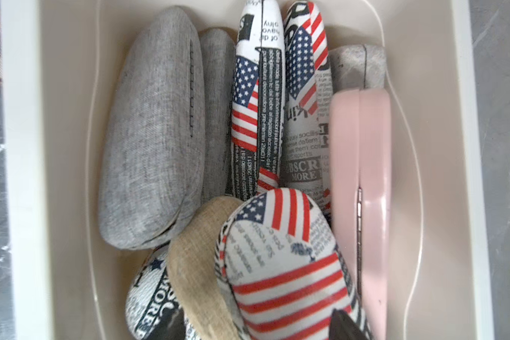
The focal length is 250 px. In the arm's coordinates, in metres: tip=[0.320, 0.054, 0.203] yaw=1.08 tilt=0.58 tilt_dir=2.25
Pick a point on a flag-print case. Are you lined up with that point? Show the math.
Flag-print case: at (284, 294)
Going straight down, the gripper lands at: (258, 312)
Gap right in the picture ≈ 0.011 m
Gap up in the picture ≈ 0.006 m
Picture right, in the arm's axes = (cos(yaw), sin(yaw)) = (cos(1.08), sin(1.08)) = (0.471, 0.882)
Picture up, in the arm's axes = (-sin(yaw), cos(yaw)) = (-0.882, 0.471)
Move = gap right × picture right + gap up × picture up = 0.011 × (0.471, 0.882) + 0.006 × (-0.882, 0.471) = (0.000, 0.013) m
Goal = tip + move = (0.320, 0.054) + (0.000, 0.013) = (0.320, 0.067) m
Distance to move = √(0.000² + 0.013²) = 0.013 m
Lined up (within 0.02 m)? 0.013 < 0.02, so yes
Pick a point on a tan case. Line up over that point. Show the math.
Tan case: at (201, 262)
Going straight down, the gripper lands at: (258, 312)
Gap right in the picture ≈ -0.022 m
Gap up in the picture ≈ 0.013 m
Picture right, in the arm's axes = (cos(yaw), sin(yaw)) = (cos(1.08), sin(1.08)) = (0.471, 0.882)
Picture up, in the arm's axes = (-sin(yaw), cos(yaw)) = (-0.882, 0.471)
Move = gap right × picture right + gap up × picture up = -0.022 × (0.471, 0.882) + 0.013 × (-0.882, 0.471) = (-0.022, -0.013) m
Goal = tip + move = (0.320, 0.054) + (-0.022, -0.013) = (0.298, 0.041) m
Distance to move = √((-0.022)² + (-0.013)²) = 0.026 m
Already lined up (within 0.02 m)? 0.026 ≥ 0.02, so no
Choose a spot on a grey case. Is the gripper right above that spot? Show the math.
Grey case: at (155, 126)
Going straight down, the gripper lands at: (258, 312)
Gap right in the picture ≈ -0.045 m
Gap up in the picture ≈ 0.073 m
Picture right, in the arm's axes = (cos(yaw), sin(yaw)) = (cos(1.08), sin(1.08)) = (0.471, 0.882)
Picture up, in the arm's axes = (-sin(yaw), cos(yaw)) = (-0.882, 0.471)
Move = gap right × picture right + gap up × picture up = -0.045 × (0.471, 0.882) + 0.073 × (-0.882, 0.471) = (-0.086, -0.005) m
Goal = tip + move = (0.320, 0.054) + (-0.086, -0.005) = (0.234, 0.049) m
Distance to move = √((-0.086)² + (-0.005)²) = 0.086 m
Lined up (within 0.02 m)? 0.086 ≥ 0.02, so no
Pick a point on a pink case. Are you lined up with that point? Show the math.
Pink case: at (370, 192)
Going straight down, the gripper lands at: (258, 312)
Gap right in the picture ≈ 0.060 m
Gap up in the picture ≈ 0.046 m
Picture right, in the arm's axes = (cos(yaw), sin(yaw)) = (cos(1.08), sin(1.08)) = (0.471, 0.882)
Picture up, in the arm's axes = (-sin(yaw), cos(yaw)) = (-0.882, 0.471)
Move = gap right × picture right + gap up × picture up = 0.060 × (0.471, 0.882) + 0.046 × (-0.882, 0.471) = (-0.012, 0.075) m
Goal = tip + move = (0.320, 0.054) + (-0.012, 0.075) = (0.308, 0.129) m
Distance to move = √((-0.012)² + 0.075²) = 0.076 m
Lined up (within 0.02 m)? 0.076 ≥ 0.02, so no
